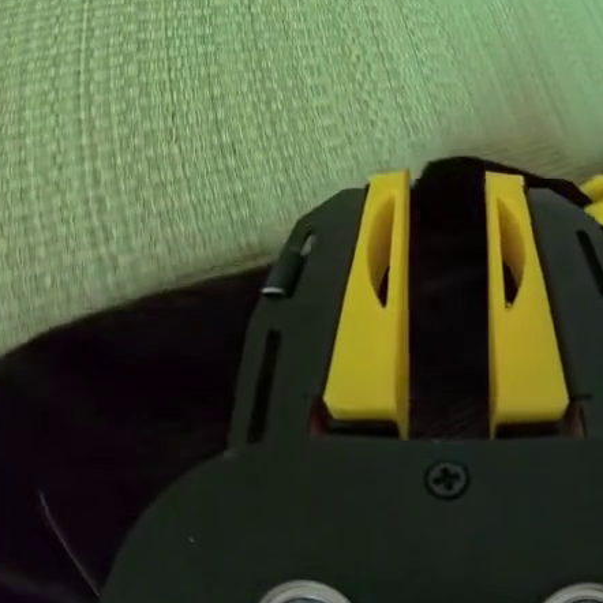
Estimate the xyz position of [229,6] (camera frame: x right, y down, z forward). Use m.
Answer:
(-0.063, -0.182, 0.207)

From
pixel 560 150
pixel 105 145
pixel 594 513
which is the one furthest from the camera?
pixel 560 150

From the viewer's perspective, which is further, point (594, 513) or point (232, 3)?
point (232, 3)

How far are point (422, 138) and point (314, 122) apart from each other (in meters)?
0.078

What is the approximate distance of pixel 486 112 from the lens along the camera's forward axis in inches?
9.90

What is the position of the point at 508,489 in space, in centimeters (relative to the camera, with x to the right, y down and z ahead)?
(2.7, 2.9, 4.9)

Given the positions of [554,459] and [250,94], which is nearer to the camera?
[554,459]

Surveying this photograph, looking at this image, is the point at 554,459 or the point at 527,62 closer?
the point at 554,459

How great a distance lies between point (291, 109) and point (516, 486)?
0.738 feet

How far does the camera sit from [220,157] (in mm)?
210

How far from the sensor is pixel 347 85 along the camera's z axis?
0.741ft

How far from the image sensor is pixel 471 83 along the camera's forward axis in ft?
0.817

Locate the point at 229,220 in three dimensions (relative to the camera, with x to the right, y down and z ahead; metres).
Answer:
(-0.040, -0.042, 0.211)

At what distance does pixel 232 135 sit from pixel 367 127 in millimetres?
87

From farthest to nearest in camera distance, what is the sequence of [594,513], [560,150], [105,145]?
[560,150] → [105,145] → [594,513]

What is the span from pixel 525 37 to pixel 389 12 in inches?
6.39

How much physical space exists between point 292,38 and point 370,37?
0.060 m

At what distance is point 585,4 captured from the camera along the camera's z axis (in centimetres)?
30.0

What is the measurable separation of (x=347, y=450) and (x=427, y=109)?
9.92 inches

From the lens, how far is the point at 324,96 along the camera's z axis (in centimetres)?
22.3

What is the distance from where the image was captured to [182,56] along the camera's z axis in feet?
0.666

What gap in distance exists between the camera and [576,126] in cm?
27.9

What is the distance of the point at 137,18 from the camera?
0.195 metres
